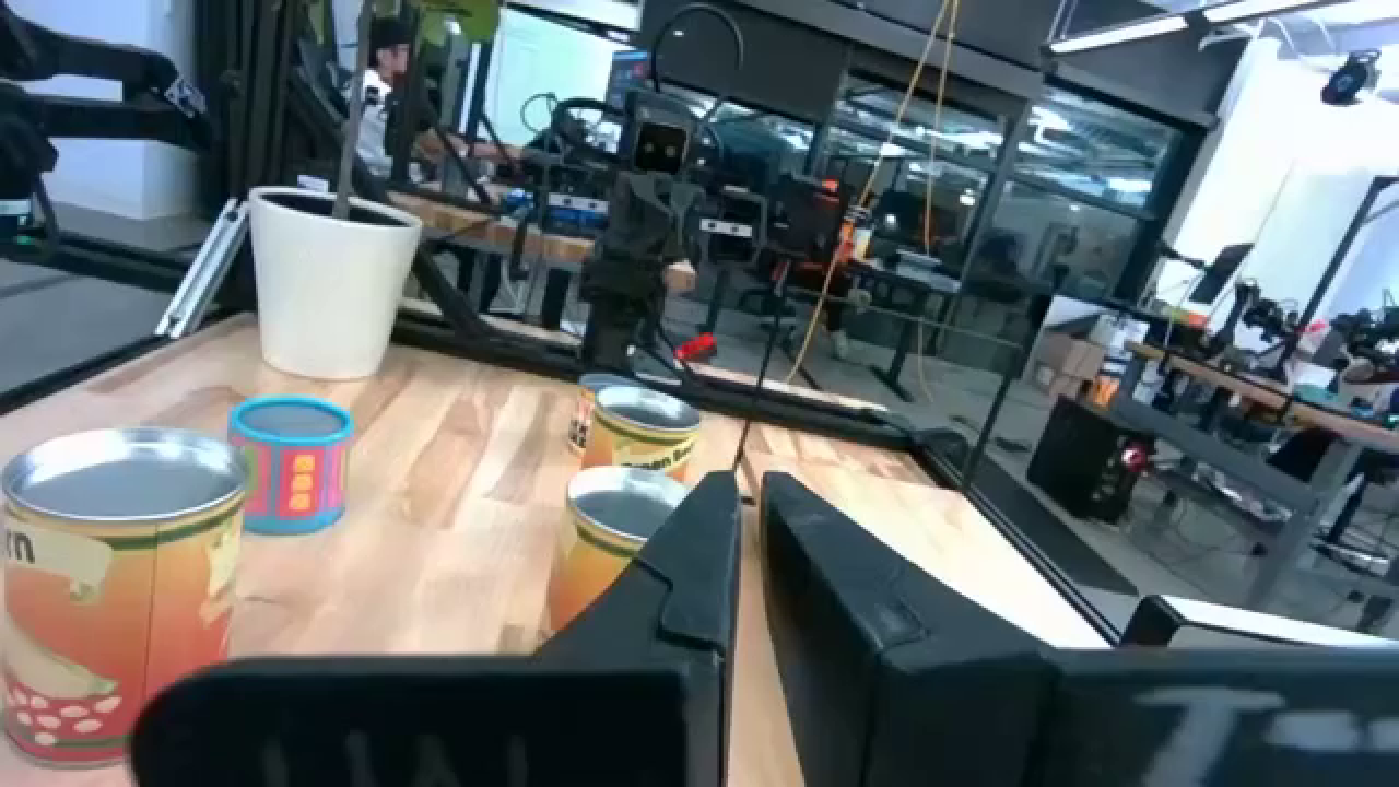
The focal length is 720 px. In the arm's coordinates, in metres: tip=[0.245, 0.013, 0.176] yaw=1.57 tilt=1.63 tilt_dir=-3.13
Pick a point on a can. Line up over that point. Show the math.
Can: at (123, 495)
Where the gripper would land: below the picture
Error right in the picture ≈ -0.179 m
Error up in the picture ≈ 0.117 m
Picture right, in the arm's axes = (cos(yaw), sin(yaw)) = (cos(1.57), sin(1.57)) = (0.001, 1.000)
Picture up, in the arm's axes = (-sin(yaw), cos(yaw)) = (-1.000, 0.001)
Move = error right × picture right + error up × picture up = -0.179 × (0.001, 1.000) + 0.117 × (-1.000, 0.001) = (-0.117, -0.179) m
Goal = tip + move = (0.245, 0.013) + (-0.117, -0.179) = (0.128, -0.166) m
Distance to move = √((-0.117)² + (-0.179)²) = 0.214 m
Lined up already (within 0.02 m)? 0.214 ≥ 0.02, so no
